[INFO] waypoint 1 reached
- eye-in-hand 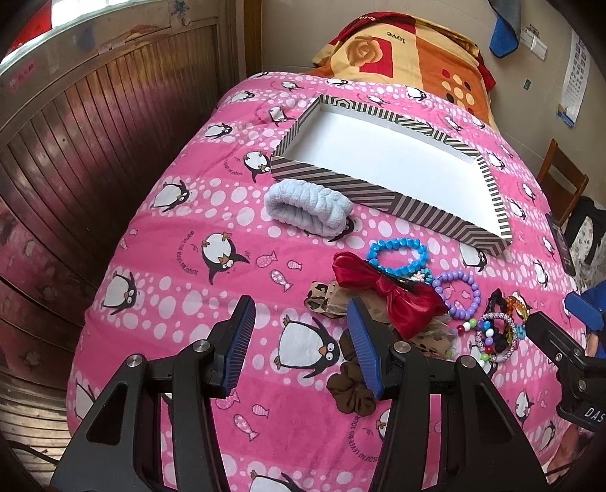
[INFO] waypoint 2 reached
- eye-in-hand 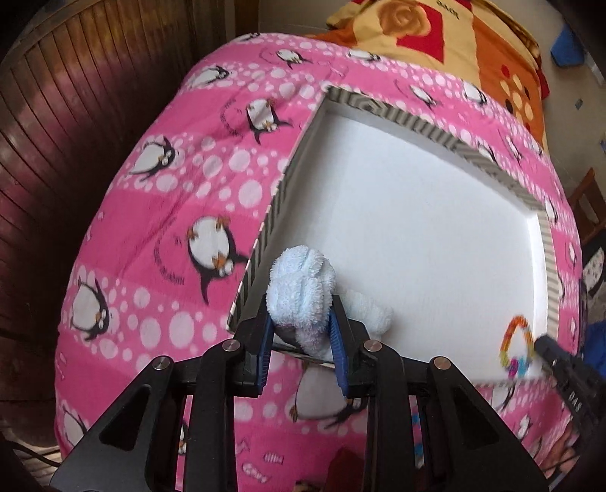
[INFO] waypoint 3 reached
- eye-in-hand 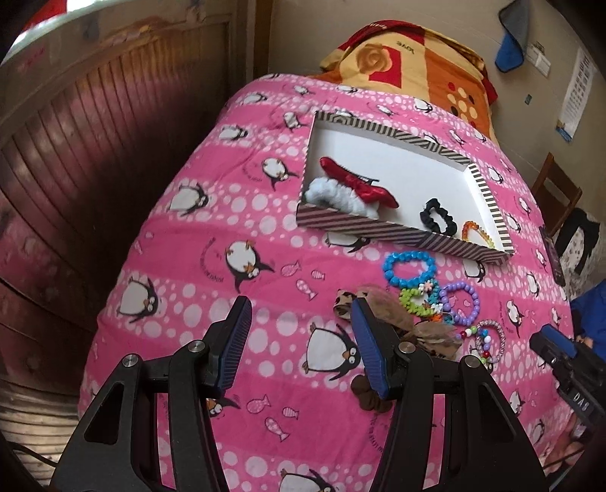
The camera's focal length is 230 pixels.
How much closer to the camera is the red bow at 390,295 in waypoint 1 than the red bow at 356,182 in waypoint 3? 95 mm
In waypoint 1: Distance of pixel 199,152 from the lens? about 291 mm
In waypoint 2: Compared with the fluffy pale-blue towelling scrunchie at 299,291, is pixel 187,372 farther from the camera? no
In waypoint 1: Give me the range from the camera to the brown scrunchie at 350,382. about 150 mm
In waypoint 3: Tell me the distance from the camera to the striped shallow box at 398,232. about 239 mm
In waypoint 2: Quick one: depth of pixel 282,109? about 212 mm
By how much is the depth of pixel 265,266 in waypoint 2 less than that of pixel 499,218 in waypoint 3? 130 mm
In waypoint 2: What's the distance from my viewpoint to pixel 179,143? about 175 mm
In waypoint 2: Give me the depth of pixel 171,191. about 162 mm
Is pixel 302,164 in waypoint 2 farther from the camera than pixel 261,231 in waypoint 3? no
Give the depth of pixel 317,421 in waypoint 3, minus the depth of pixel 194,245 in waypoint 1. -66 mm
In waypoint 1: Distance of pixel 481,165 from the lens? about 311 mm
